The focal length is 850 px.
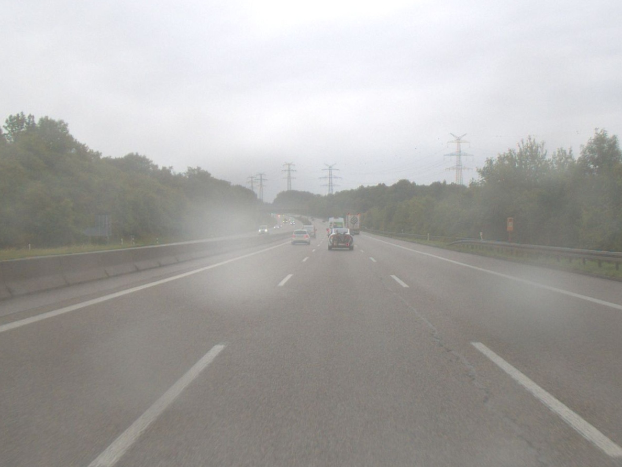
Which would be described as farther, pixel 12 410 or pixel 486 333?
pixel 486 333

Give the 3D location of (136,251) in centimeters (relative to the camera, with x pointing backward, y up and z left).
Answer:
(-3164, -64, 644)

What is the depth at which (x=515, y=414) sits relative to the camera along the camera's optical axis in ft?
23.4

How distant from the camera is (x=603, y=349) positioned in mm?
10943

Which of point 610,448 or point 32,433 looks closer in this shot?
point 610,448

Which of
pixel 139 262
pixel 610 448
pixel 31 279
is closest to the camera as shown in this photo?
pixel 610 448

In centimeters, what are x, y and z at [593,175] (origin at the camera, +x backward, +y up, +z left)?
(-4817, 322, -1637)

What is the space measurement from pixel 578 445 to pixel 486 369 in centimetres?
334

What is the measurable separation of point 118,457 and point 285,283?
750 inches

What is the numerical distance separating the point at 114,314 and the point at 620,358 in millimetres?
9196

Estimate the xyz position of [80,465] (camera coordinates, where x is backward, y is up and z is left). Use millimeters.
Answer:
(-5676, -1454, 1519)

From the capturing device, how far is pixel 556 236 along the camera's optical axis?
178ft

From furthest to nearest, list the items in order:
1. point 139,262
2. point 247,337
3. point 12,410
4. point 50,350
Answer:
point 139,262, point 247,337, point 50,350, point 12,410

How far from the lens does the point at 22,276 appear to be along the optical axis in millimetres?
20104

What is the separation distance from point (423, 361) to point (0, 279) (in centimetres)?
1208

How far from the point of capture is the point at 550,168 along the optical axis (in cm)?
6448

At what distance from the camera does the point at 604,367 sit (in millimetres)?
9466

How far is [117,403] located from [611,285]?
1924cm

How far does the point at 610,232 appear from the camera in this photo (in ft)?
134

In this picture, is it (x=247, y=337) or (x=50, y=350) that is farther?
(x=247, y=337)

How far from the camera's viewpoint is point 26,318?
1494 cm

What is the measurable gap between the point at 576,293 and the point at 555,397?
44.4 feet

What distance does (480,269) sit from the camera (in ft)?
112
